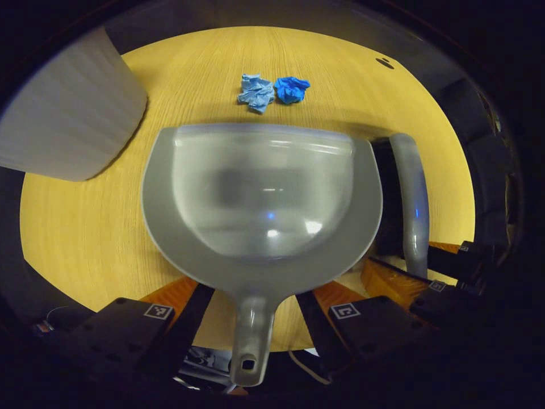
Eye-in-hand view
> Could you estimate how far the grey dustpan seen at (262, 199) is from the camera?
15.7 centimetres.
> Find the depth of the surface at (129, 188).
16.0 centimetres.
> Find the depth of the surface at (330, 178).
16.3 centimetres.
> How far away does the surface at (265, 255) sit from the point where this was shot?
14.7 centimetres.
> Along the viewing direction, how far away is the surface at (159, 319)?
5.5 centimetres.
